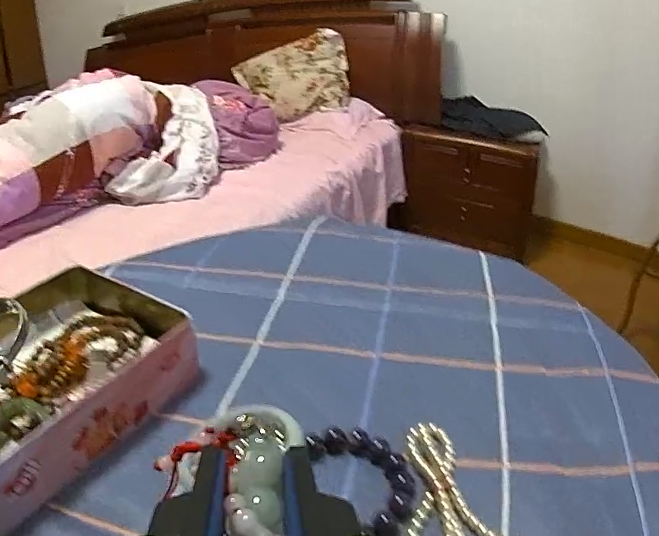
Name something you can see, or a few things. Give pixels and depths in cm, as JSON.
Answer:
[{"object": "open pink tin", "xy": [81, 432], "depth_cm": 22.4}, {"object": "jade pendant", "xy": [259, 508], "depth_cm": 9.6}]

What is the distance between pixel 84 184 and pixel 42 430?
971 mm

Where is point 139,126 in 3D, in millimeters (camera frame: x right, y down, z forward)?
(-475, -386, 1108)

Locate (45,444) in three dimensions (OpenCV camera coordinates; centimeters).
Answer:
(-15.0, 9.1, 20.0)

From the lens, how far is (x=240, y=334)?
1.175 ft

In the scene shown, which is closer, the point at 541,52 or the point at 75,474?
the point at 75,474

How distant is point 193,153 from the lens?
3.684ft

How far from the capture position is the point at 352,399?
0.976ft

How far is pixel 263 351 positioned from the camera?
0.340 metres

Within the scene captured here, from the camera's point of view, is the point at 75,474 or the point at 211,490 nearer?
the point at 211,490

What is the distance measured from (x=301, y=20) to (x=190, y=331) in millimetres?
1932

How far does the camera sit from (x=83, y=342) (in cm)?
32.6

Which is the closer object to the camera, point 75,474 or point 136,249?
point 75,474

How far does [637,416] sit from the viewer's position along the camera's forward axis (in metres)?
0.267

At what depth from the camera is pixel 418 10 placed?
1.796 metres

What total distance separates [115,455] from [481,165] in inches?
64.72

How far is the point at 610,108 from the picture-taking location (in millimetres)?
1654

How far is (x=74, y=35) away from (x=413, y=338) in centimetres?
320.0
